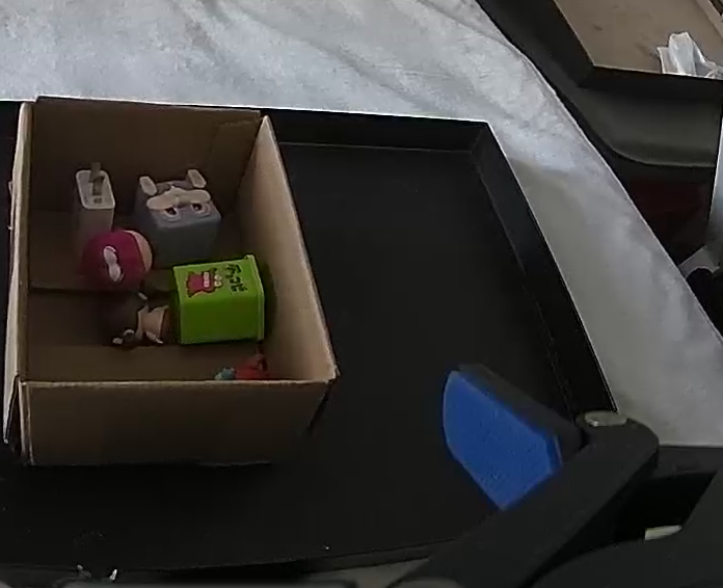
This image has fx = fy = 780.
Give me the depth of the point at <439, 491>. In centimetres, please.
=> approximately 42.3cm
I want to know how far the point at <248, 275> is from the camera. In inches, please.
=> approximately 16.3in
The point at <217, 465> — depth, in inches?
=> approximately 15.0in
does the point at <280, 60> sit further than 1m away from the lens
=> nope
